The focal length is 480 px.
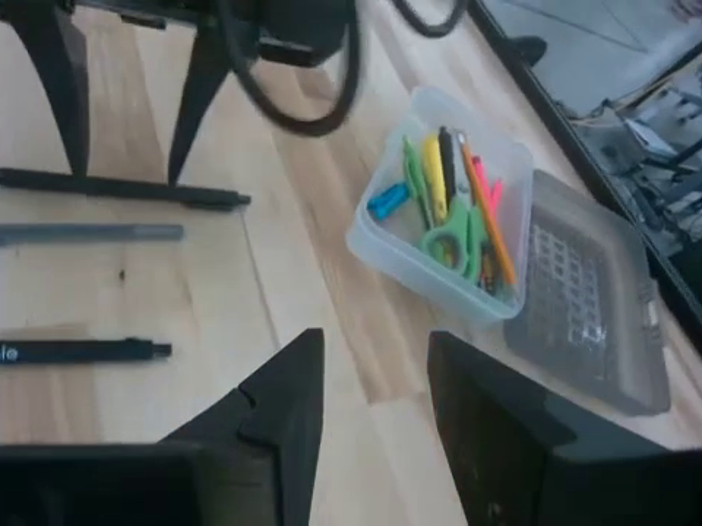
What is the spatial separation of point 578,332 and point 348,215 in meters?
0.212

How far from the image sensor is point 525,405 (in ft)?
0.229

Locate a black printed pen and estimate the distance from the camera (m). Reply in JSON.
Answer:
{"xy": [10, 351], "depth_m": 0.197}

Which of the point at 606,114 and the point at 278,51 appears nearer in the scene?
the point at 278,51

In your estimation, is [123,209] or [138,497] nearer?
[138,497]

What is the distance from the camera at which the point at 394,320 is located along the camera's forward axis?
0.319m

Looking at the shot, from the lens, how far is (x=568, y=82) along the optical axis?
10.886 ft

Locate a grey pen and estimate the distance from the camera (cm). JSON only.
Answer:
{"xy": [25, 231], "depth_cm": 23.3}

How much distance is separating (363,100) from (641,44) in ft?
14.692

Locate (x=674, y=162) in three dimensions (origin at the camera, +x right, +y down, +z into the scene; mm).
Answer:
(2112, -654, 3154)

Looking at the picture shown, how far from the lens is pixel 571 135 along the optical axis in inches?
23.61

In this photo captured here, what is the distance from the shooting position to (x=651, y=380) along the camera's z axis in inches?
14.40

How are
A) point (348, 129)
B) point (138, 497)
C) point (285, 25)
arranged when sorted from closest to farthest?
point (138, 497) → point (285, 25) → point (348, 129)

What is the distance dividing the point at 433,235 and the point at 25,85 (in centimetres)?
27.9

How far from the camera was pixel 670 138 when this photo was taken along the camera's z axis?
340.7 centimetres

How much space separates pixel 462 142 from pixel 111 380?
35.0cm

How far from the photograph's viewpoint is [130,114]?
1.003 feet

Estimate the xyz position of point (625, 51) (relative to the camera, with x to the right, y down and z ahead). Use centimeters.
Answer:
(215.4, -166.3, 379.1)

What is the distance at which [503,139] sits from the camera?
1.505 feet
